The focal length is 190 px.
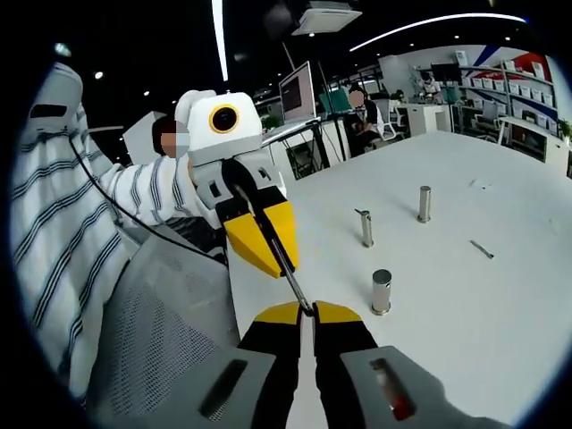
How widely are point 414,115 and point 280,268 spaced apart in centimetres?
383.8

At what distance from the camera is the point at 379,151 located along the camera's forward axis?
68.0 centimetres

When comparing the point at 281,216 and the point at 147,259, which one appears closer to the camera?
the point at 281,216

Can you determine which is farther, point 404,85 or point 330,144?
point 404,85

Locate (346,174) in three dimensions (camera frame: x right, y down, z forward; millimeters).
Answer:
(151, -137, 567)

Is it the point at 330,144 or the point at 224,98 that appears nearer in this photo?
the point at 224,98

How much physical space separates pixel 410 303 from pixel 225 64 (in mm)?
4805

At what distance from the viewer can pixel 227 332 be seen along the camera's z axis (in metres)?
0.25

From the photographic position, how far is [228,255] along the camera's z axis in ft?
1.30

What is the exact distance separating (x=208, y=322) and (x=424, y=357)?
295 millimetres

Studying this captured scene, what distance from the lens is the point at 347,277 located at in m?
0.26

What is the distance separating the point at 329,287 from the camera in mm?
253

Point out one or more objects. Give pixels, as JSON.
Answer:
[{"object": "cotter pin", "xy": [295, 285]}]

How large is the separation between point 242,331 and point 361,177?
19.10 inches

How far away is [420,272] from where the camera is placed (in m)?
0.22

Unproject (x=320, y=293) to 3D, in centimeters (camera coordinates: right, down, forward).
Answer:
(3.1, 10.4, 24.8)

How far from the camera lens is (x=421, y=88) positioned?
305.0 centimetres

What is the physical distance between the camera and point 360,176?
53.0cm
